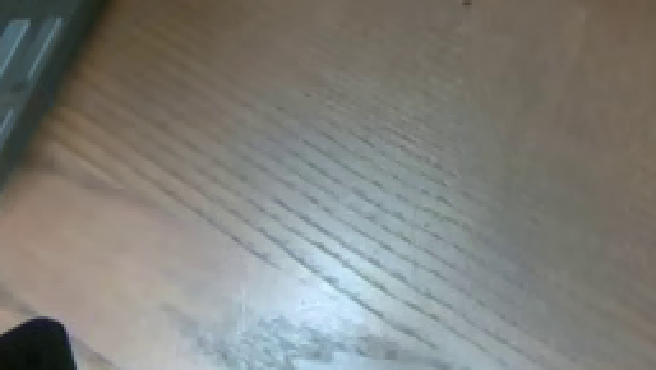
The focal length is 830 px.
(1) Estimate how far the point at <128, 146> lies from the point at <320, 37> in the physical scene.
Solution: Approximately 88 millimeters.
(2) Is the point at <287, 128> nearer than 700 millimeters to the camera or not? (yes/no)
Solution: Yes.
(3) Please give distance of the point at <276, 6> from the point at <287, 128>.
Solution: Approximately 47 millimeters.
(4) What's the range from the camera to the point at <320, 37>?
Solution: Approximately 318 millimeters.
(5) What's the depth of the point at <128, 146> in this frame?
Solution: Approximately 342 millimeters.
